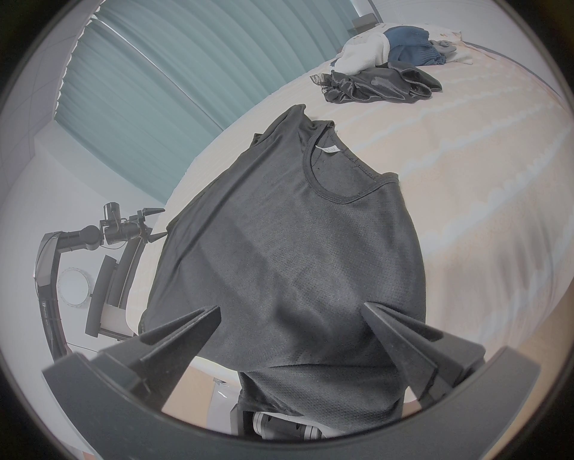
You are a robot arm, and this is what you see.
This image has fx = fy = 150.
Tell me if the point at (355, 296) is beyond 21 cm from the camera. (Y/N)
N.
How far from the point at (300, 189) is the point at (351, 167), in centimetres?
I get 6.7 cm.
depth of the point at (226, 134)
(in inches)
Its depth is about 36.5 in.
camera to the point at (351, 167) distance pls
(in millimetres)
169 mm from the camera.
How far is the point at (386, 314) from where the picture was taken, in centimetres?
Its depth is about 6.6 cm.
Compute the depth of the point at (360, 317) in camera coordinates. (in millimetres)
Looks like 89 mm.
